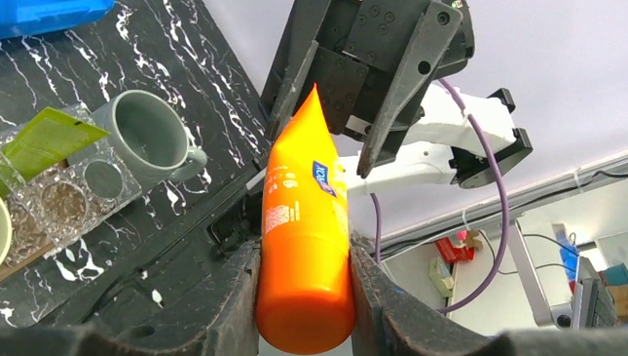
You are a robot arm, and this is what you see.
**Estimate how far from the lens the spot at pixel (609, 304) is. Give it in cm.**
Approx. 61.4 cm.

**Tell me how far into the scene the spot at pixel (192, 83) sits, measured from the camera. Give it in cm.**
Approx. 70.2 cm.

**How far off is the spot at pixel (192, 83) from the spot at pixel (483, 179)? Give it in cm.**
Approx. 47.9 cm.

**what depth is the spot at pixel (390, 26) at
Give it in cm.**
Approx. 26.8 cm.

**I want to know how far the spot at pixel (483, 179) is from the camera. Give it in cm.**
Approx. 58.9 cm.

